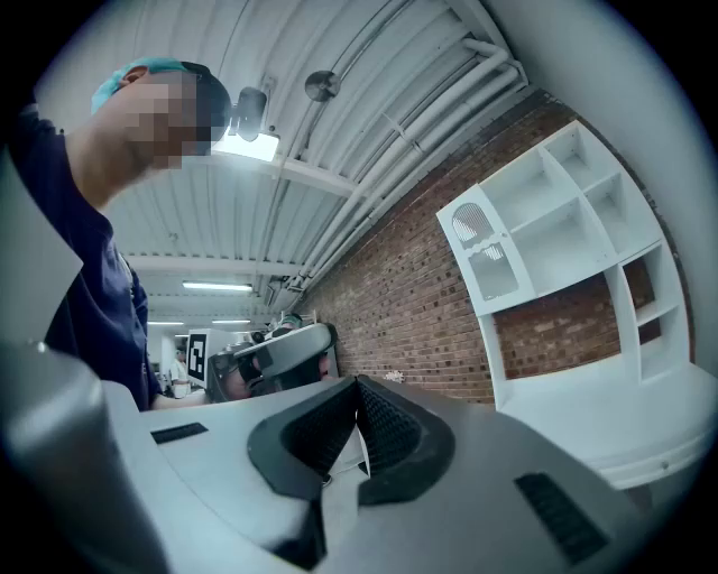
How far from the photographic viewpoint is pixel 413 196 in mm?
1483

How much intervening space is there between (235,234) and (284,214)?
823 mm

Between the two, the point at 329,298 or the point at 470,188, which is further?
the point at 329,298

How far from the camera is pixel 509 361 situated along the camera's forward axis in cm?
80.7

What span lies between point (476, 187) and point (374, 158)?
1141mm

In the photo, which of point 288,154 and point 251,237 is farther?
point 251,237

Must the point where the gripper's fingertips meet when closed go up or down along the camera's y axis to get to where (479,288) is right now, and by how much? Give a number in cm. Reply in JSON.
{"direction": "up", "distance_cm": 5.5}

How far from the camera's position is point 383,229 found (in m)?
1.809

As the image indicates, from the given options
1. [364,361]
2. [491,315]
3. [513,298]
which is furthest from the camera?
[364,361]

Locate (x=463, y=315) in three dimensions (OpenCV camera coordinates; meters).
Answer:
(0.750, 0.190, 1.099)

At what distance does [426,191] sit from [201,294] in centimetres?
482.8

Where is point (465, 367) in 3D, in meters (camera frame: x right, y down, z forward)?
(0.770, 0.569, 1.056)

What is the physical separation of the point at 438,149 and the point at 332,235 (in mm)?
1432

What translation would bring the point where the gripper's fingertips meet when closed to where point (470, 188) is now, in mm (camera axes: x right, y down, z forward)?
(625, -611, 656)

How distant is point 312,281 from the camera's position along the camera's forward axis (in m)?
3.023

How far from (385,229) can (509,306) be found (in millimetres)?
1429

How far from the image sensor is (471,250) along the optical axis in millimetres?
785

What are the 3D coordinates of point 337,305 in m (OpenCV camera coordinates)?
(-0.336, 0.249, 2.545)

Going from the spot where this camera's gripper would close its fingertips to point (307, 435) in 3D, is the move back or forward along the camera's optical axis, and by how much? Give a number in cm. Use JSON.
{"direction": "back", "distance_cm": 4.5}

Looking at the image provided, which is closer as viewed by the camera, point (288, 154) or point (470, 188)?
point (470, 188)

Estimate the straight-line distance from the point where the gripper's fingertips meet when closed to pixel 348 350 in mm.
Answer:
2304

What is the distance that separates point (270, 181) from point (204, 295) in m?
3.530

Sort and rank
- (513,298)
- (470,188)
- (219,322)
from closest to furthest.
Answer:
(513,298), (470,188), (219,322)

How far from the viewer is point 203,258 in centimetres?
221.9

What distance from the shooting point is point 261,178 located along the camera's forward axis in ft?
4.641

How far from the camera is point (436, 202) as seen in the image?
4.196ft

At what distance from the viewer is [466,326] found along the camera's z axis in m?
1.081
